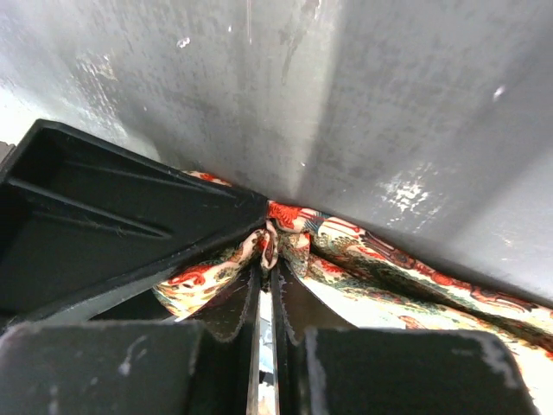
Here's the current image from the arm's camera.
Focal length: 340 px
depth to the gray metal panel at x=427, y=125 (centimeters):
6.9
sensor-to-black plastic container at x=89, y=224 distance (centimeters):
10.6
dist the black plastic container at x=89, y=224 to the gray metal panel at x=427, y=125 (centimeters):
10.0
